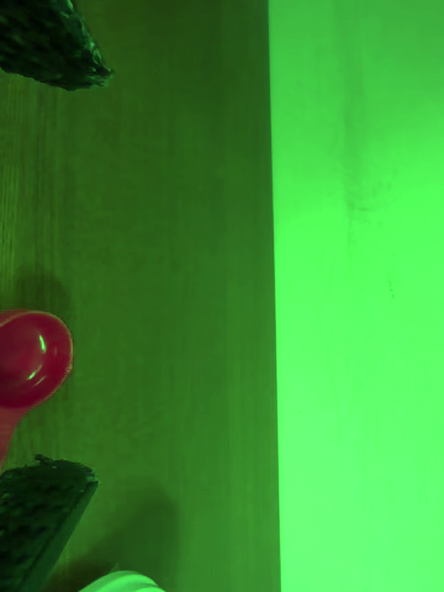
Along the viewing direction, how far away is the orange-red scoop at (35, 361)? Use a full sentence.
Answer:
The orange-red scoop at (35, 361) lies at roughly 25.3 cm from the camera.
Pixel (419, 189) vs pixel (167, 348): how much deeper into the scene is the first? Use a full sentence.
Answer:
Along the viewing axis, pixel (419, 189) lies beyond pixel (167, 348) by 15.0 cm.
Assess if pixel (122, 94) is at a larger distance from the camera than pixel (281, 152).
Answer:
No
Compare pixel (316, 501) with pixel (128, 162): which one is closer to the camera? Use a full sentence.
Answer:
In the comparison between pixel (316, 501) and pixel (128, 162), the closer to the camera is pixel (128, 162).
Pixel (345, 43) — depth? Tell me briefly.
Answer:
The depth of pixel (345, 43) is 59.7 cm.
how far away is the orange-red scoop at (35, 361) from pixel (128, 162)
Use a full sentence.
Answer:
The Euclidean distance from pixel (128, 162) to the orange-red scoop at (35, 361) measures 19.1 cm.
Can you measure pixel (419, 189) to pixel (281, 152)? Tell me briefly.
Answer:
Straight-line distance, pixel (419, 189) to pixel (281, 152): 21.9 cm.
